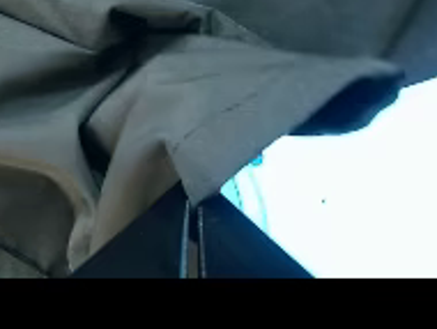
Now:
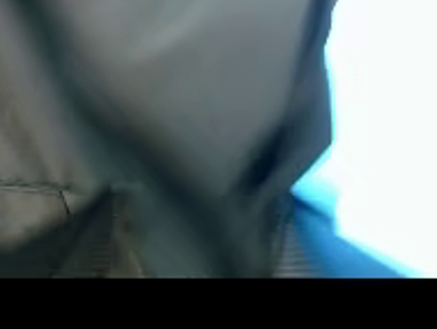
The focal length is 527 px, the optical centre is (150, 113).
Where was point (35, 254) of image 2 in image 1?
on the gripper
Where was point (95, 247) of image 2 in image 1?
on the gripper
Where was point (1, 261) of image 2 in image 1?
on the gripper
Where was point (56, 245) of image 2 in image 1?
on the gripper
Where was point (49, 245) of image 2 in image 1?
on the gripper
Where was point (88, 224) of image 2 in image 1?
on the gripper
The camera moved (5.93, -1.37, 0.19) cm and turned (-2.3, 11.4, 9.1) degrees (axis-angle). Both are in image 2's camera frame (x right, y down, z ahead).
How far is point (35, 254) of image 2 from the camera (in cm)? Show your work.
In image 1: it moves with the camera, so can't triangulate
Depth by eye: about 11.2 cm
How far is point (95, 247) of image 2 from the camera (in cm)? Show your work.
In image 1: it moves with the camera, so can't triangulate
Depth by eye: about 12.9 cm
